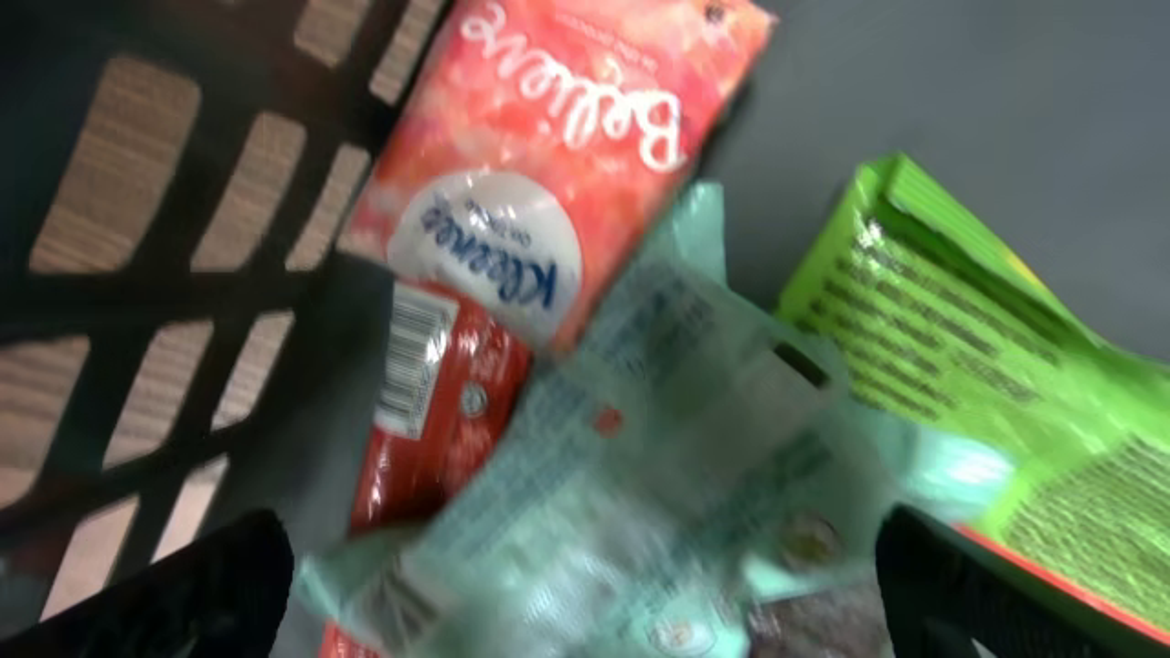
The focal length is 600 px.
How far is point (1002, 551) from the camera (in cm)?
13.1
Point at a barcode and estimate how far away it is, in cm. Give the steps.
Pixel: (425, 311)
Edges: (385, 355), (436, 369)
Span in the image = sqrt((436 - 385)^2 + (369 - 355)^2) = 53 px
Real span ≈ 1.2 cm
Distance = focal length * real span / span in the image = 600 * 1.2 / 53 = 13.6 cm
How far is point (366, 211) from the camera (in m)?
0.10
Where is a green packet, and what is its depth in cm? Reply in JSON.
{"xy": [973, 355], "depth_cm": 11.9}
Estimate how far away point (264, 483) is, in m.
0.14
